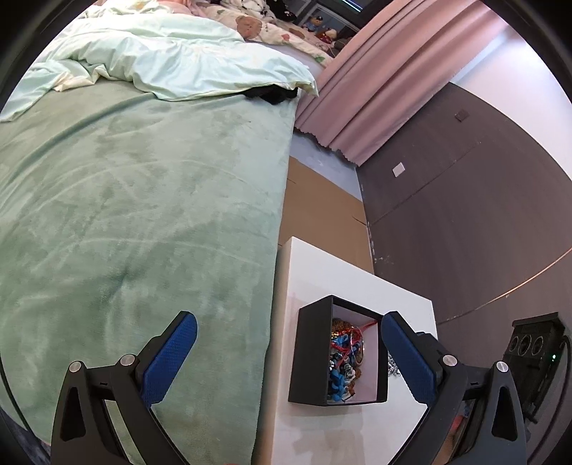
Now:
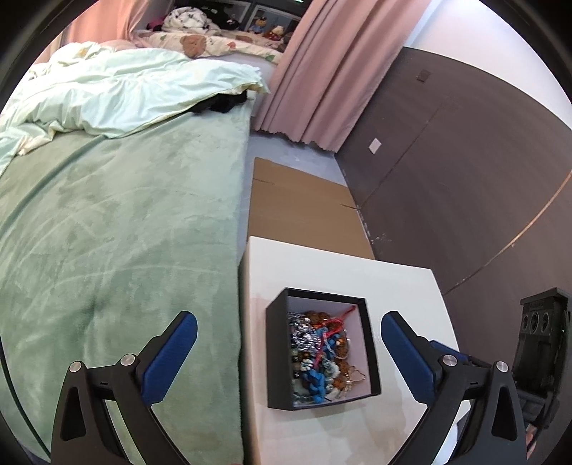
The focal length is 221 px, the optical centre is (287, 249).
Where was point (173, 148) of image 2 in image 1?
[225, 127]
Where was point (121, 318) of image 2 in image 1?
[155, 293]
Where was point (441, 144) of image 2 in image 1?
[463, 185]
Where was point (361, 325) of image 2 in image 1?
[378, 338]
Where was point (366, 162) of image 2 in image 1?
[386, 183]
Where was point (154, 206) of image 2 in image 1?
[203, 182]
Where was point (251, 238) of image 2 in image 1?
[292, 238]
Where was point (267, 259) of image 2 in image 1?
[306, 262]
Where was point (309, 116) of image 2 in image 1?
[342, 125]
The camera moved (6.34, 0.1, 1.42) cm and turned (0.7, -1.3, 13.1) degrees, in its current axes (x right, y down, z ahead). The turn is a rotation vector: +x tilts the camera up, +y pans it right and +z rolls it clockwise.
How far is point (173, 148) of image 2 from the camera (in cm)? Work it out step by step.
Same point in image 1: (225, 127)
Lens distortion: too large to triangulate
Depth by eye ~ 36.6 cm
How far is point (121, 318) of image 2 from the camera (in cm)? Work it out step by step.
Same point in image 1: (155, 293)
Lens distortion: too large to triangulate
Depth by eye ~ 17.5 cm
